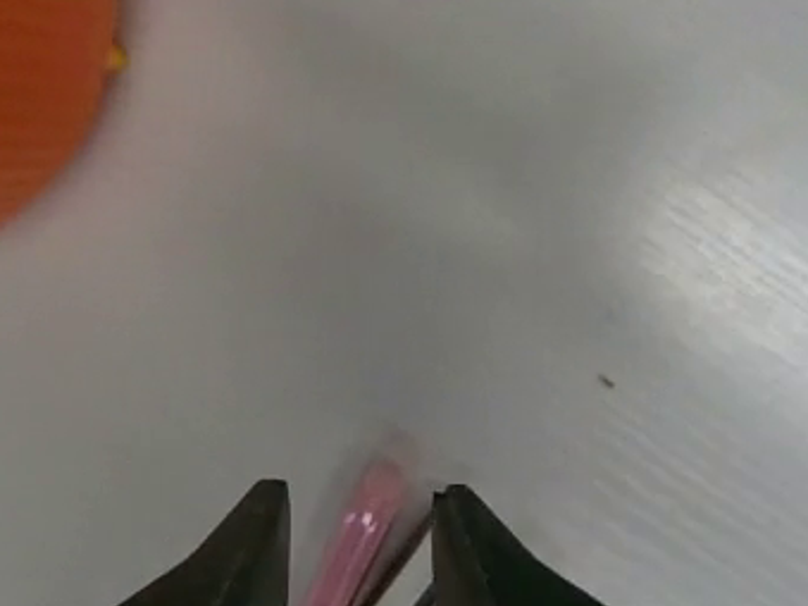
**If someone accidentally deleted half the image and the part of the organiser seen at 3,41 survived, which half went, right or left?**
right

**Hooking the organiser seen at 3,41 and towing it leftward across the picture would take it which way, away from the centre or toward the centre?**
away from the centre

